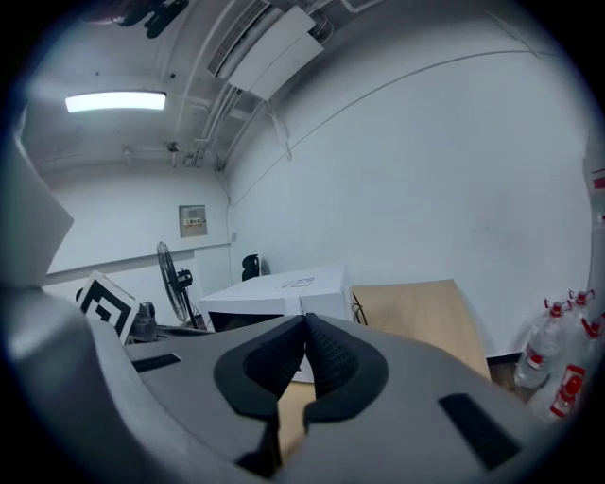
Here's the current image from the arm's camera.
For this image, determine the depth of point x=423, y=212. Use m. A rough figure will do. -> 0.72 meters.
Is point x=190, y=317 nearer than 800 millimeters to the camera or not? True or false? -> False.
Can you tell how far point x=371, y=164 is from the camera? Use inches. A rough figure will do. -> 36 inches.
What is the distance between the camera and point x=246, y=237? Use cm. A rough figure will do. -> 224 centimeters.
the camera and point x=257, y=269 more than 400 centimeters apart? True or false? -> False.
